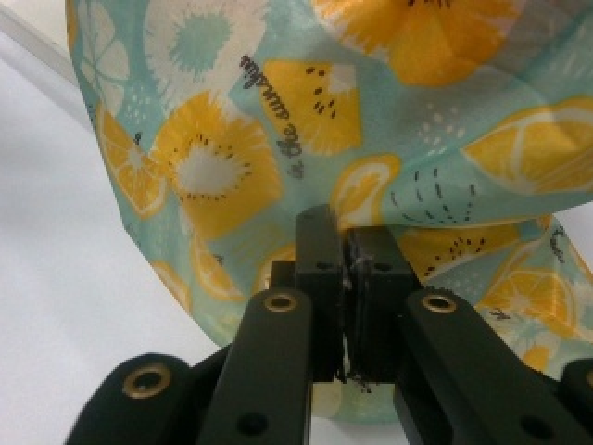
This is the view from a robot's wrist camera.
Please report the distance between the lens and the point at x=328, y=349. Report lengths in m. Approx. 0.083m.
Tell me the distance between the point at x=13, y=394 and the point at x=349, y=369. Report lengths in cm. Approx. 18.5cm.
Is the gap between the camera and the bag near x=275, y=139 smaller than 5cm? No.
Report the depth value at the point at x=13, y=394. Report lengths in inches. Approx. 7.5in.
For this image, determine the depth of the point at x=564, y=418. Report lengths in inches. Approx. 2.0in.
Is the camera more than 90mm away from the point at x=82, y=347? Yes.
